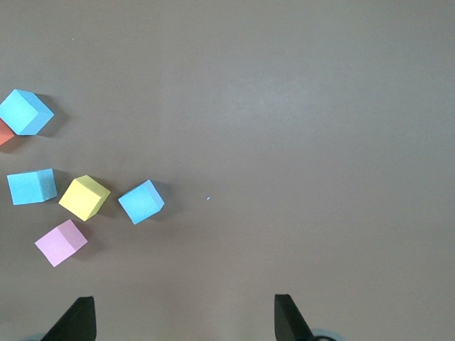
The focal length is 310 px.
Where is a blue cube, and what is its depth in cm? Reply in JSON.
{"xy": [29, 186], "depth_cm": 57.8}
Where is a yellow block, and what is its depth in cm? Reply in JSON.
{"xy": [86, 196], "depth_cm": 58.4}
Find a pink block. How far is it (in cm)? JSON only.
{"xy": [64, 240], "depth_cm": 59.6}
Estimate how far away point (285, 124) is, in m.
0.61
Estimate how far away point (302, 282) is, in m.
0.67
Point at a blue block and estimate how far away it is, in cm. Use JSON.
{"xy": [23, 110], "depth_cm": 56.0}
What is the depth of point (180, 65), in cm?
59.3
